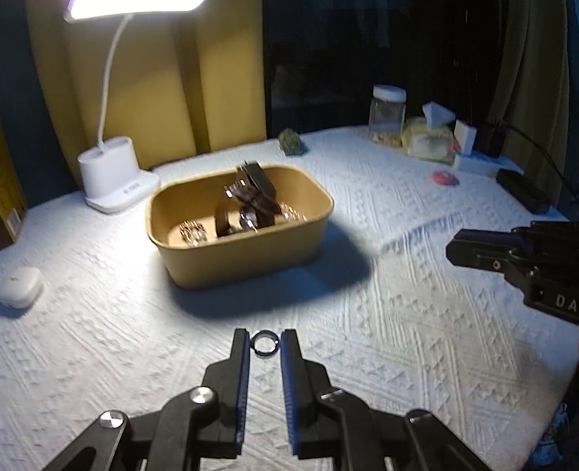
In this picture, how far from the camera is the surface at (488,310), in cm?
23.4 centimetres
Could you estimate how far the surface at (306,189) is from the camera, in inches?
12.2 inches
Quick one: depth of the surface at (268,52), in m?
0.455 metres
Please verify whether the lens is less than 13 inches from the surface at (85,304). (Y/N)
Y
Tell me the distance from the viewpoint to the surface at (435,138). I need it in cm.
47.1 centimetres
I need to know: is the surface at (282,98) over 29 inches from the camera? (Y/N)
N
